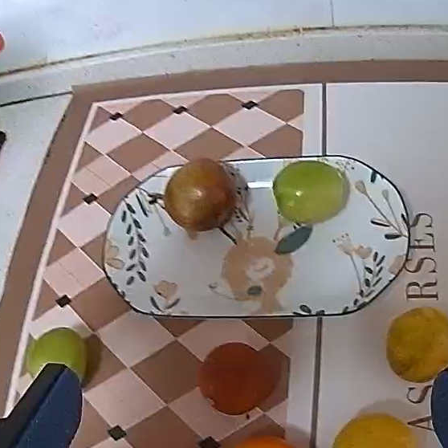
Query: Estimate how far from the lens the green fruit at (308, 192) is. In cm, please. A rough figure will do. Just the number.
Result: 42
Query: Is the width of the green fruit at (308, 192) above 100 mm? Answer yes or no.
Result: No.
